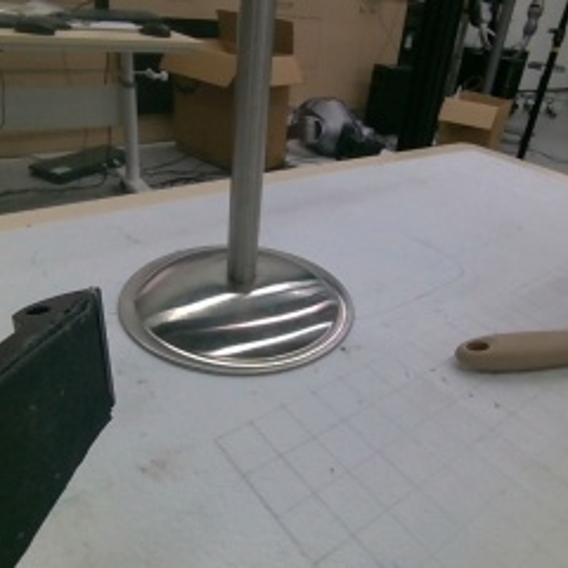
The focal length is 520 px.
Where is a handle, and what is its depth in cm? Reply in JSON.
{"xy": [528, 349], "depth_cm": 30.0}
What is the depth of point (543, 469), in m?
0.243
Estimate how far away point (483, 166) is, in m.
0.685
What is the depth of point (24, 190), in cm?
202.5
